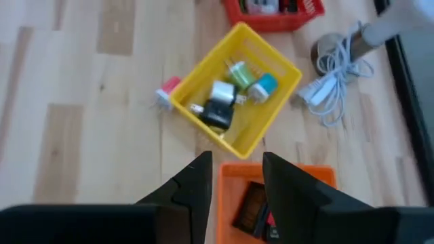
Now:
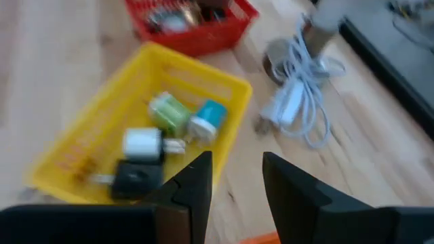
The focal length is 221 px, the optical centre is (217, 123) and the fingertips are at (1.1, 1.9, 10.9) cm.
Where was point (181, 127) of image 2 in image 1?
[246, 88]
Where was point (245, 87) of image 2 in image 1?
[297, 74]
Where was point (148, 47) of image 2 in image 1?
[240, 26]
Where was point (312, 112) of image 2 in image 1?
[334, 102]
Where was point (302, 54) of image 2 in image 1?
[344, 57]
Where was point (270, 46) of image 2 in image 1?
[322, 37]
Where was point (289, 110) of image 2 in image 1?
[319, 95]
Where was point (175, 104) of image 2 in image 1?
[246, 70]
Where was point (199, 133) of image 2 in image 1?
[255, 94]
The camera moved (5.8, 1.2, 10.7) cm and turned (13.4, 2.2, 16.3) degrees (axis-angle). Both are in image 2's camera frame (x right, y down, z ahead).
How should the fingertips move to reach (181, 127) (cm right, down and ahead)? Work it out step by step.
Same point in image 1: (246, 88)
Lens distortion: small
With the camera's turn undone = (246, 88) rotated by (-13.4, -2.2, -16.3) degrees = (234, 134)
Shift in x = 234 - 181 = 53 px
Pixels from centre = 234 - 217 = 17 px
Depth = (focal length * move right - pixels from centre * move ahead) / shift = (221 * 5.8 - 17 * 10.7) / 53 = (1281.8 - 181.9) / 53 = 1099.9 / 53 = 20.8 cm
Right of the camera = (x - centre x) * depth / focal length = (181 - 217) * 20.8 / 221 = -3.4 cm
Down from the camera = (y - centre y) * depth / focal length = (127 - 123) * 20.8 / 221 = 0.4 cm
Offset = (right, down, depth) - fingertips = (-3.4, 0.4, 20.8) - (1.1, 1.9, 10.9) = (-4.5, -1.5, 9.9) cm
Between the fingers? no
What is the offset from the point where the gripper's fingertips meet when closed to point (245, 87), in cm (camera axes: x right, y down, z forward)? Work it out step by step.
Same point in image 1: (297, 74)
Lens distortion: small
With the camera's turn undone = (297, 74) rotated by (-13.4, -2.2, -16.3) degrees = (276, 108)
Shift in x = 276 - 245 = 31 px
Pixels from centre = 276 - 217 = 59 px
Depth = (focal length * move right - pixels from centre * move ahead) / shift = (221 * 5.8 - 59 * 10.7) / 31 = (1281.8 - 631.3) / 31 = 650.5 / 31 = 21.0 cm
Right of the camera = (x - centre x) * depth / focal length = (245 - 217) * 21.0 / 221 = 2.7 cm
Down from the camera = (y - centre y) * depth / focal length = (87 - 123) * 21.0 / 221 = -3.4 cm
Offset = (right, down, depth) - fingertips = (2.7, -3.4, 21.0) - (1.1, 1.9, 10.9) = (1.6, -5.3, 10.1) cm
Between the fingers? no
